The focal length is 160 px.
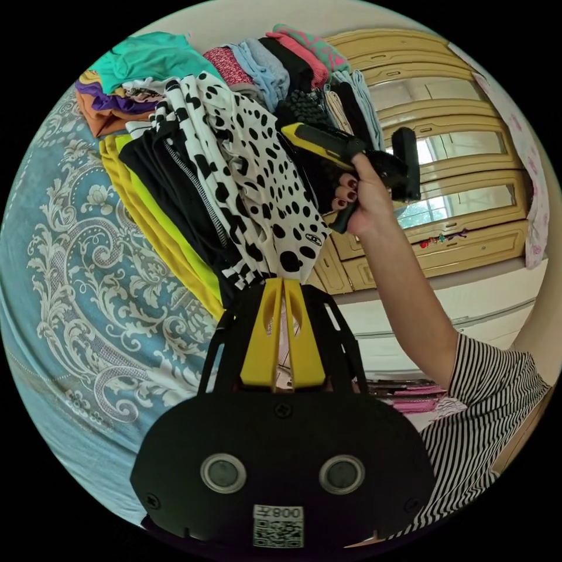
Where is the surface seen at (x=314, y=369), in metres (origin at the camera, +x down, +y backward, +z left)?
(0.035, -0.066, -0.013)

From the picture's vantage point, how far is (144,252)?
21.6cm

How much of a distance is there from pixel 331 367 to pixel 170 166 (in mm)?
263

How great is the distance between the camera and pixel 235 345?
75 mm

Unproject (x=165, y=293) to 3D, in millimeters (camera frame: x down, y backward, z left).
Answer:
(10, -239, 199)

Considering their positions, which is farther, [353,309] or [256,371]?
[353,309]

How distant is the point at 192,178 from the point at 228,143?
0.091 m

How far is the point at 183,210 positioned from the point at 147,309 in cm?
16.2

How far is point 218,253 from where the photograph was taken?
0.680ft

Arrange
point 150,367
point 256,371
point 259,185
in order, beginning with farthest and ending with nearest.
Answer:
point 259,185
point 150,367
point 256,371

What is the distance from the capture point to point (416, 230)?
45.67 inches

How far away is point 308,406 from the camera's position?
1.89 inches

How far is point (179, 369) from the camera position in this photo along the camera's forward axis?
0.709 ft

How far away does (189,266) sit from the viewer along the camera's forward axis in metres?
0.259

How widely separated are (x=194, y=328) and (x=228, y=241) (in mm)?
173

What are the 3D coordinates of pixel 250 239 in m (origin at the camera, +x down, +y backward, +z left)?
(-0.064, -0.210, 0.043)

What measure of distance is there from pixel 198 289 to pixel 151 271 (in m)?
0.091

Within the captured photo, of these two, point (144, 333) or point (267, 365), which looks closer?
point (267, 365)

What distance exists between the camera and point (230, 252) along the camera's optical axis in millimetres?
200

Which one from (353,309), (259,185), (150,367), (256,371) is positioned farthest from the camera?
(353,309)

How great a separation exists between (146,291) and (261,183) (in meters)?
0.267

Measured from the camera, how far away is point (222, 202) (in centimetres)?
18.4
